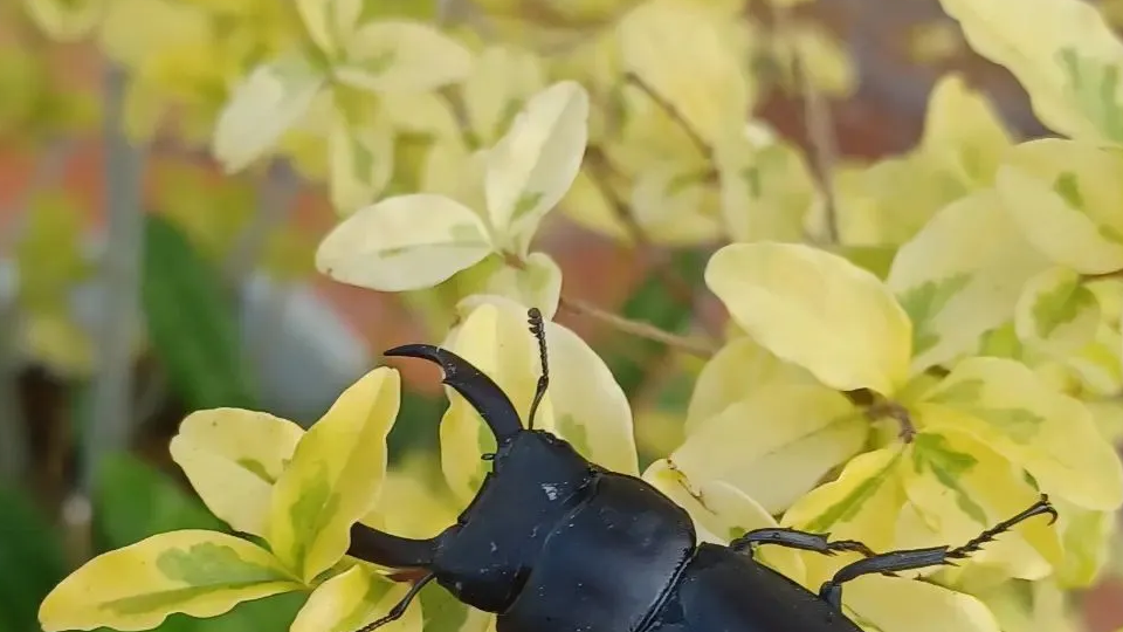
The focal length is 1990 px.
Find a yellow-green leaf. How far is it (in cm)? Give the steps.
Pixel: (163, 583)
Edges: (40, 605), (280, 563)
Size in pixels = sqrt((280 - 40)^2 + (605 - 563)^2) = 244 px
Physical size ≈ 2.5 cm
Depth = focal length * physical size / size in pixels = 1990 * 2.5 / 244 = 20.4 cm
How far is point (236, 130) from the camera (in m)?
0.27
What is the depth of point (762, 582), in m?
0.22
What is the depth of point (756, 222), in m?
0.27
